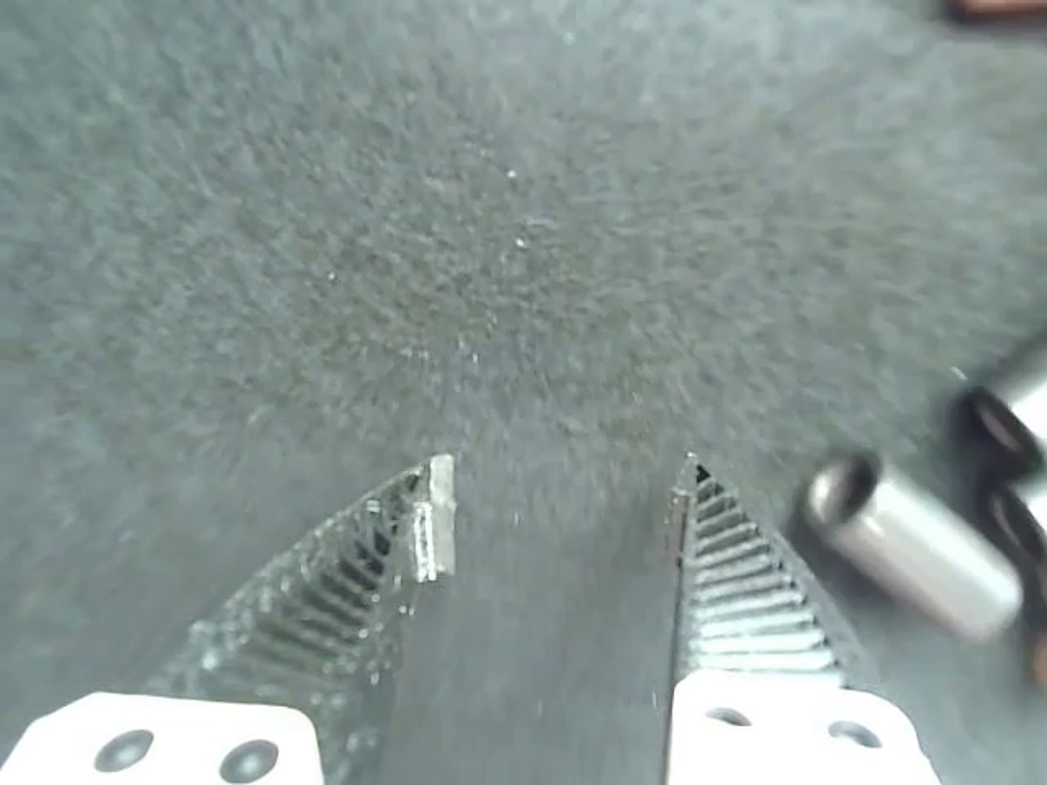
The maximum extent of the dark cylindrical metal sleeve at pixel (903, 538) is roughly 4 cm.
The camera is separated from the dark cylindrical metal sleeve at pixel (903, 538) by 13 cm.
